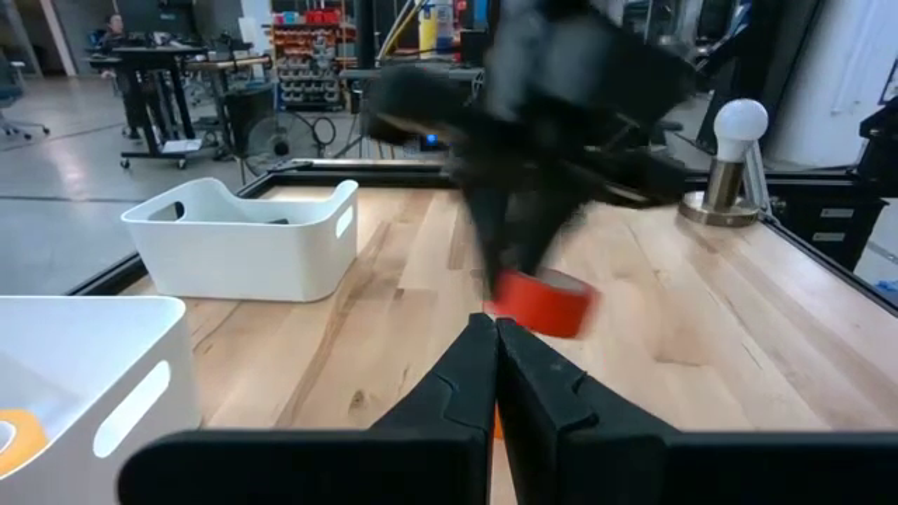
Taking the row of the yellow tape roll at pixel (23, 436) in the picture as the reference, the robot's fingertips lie above it.
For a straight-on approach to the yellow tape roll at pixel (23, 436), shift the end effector 25.7 centimeters left and 13.0 centimeters down.
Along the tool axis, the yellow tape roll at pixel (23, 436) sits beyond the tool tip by 11.0 centimeters.
